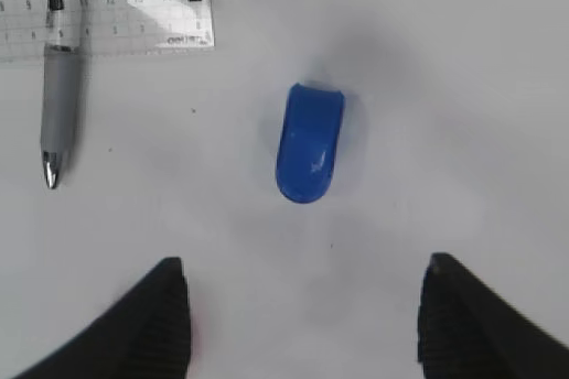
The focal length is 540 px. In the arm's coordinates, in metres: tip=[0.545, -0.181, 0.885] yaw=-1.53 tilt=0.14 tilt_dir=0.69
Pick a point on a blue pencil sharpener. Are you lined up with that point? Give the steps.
Blue pencil sharpener: pixel (310, 144)
Going straight down, the gripper lands at: (313, 179)
Offset right in the image ≈ -0.002 m
Offset up in the image ≈ 0.010 m
Image right, in the arm's axes = (cos(yaw), sin(yaw)) = (cos(-1.53), sin(-1.53)) = (0.041, -0.999)
Image up, in the arm's axes = (-sin(yaw), cos(yaw)) = (0.999, 0.041)
Move = offset right × image right + offset up × image up = -0.002 × (0.041, -0.999) + 0.010 × (0.999, 0.041) = (0.010, 0.002) m
Goal = tip + move = (0.545, -0.181) + (0.010, 0.002) = (0.555, -0.179) m
Length of the move = √(0.010² + 0.002²) = 0.010 m
Lined up (within 0.02 m)? 0.010 < 0.02, so yes
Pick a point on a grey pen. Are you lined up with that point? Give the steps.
Grey pen: pixel (63, 79)
Going straight down, the gripper lands at: (313, 179)
Offset right in the image ≈ -0.094 m
Offset up in the image ≈ 0.026 m
Image right, in the arm's axes = (cos(yaw), sin(yaw)) = (cos(-1.53), sin(-1.53)) = (0.041, -0.999)
Image up, in the arm's axes = (-sin(yaw), cos(yaw)) = (0.999, 0.041)
Move = offset right × image right + offset up × image up = -0.094 × (0.041, -0.999) + 0.026 × (0.999, 0.041) = (0.022, 0.095) m
Goal = tip + move = (0.545, -0.181) + (0.022, 0.095) = (0.567, -0.086) m
Length of the move = √(0.022² + 0.095²) = 0.098 m
Lined up (within 0.02 m)? 0.098 ≥ 0.02, so no
